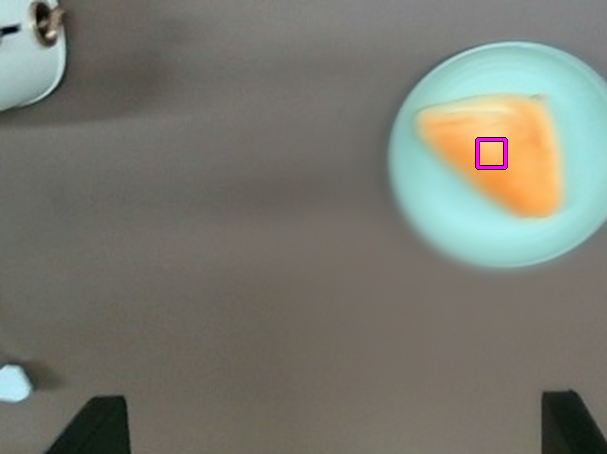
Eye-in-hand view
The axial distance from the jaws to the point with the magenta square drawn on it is 42 cm.
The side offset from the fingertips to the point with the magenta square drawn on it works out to 9 cm right.
